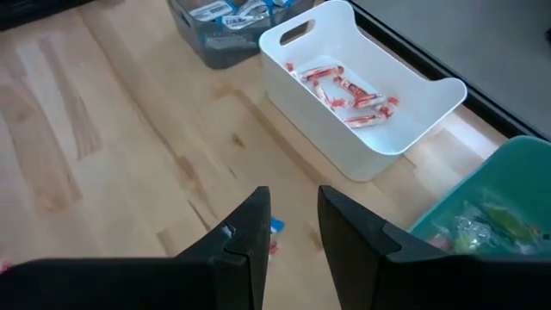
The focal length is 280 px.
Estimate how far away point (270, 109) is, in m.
0.359
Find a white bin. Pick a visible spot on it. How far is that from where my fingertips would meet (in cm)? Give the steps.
Where the fingertips would meet: at (300, 201), depth ≈ 10.9 cm
White bin: at (360, 150), depth ≈ 25.4 cm
Ahead = object depth - fingertip depth = 25.4 - 10.9 = 14.5 cm
Right of the fingertips ≈ 6.8 cm
Down from the fingertips ≈ -2.1 cm
Straight-line distance = sqrt(ahead^2 + right^2 + down^2) = sqrt(14.5^2 + 6.8^2 + (-2.1)^2) = 16.2 cm
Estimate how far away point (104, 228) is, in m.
0.279
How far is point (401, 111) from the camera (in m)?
0.347
